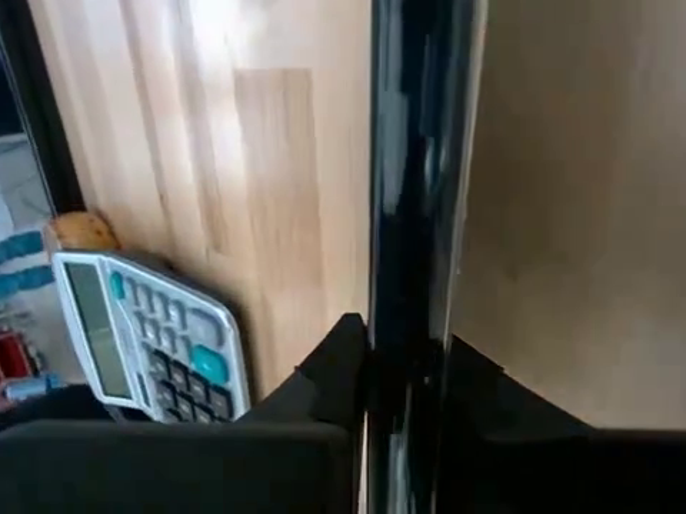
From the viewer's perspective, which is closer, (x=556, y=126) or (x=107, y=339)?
(x=556, y=126)

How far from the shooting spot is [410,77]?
64mm

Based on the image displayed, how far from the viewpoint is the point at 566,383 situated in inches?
5.01

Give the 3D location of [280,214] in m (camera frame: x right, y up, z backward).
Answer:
(-0.027, 0.018, -0.198)

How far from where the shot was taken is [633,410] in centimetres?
11.7

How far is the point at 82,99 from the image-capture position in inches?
11.64

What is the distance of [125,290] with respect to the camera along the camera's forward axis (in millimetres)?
271

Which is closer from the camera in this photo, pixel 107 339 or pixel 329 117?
pixel 329 117

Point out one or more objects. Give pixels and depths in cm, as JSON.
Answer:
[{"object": "thin black phone", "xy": [420, 186], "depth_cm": 6.8}]

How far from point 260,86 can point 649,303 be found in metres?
0.150

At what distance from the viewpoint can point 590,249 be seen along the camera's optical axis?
0.111 meters

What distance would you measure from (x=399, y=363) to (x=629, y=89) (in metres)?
0.076

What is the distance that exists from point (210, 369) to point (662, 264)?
0.204 meters

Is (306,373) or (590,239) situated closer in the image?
(306,373)

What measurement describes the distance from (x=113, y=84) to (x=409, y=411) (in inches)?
10.41

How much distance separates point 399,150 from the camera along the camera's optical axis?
2.65 inches

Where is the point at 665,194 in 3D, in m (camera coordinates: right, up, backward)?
(0.068, 0.013, -0.097)

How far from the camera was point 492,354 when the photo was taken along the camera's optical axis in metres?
0.140
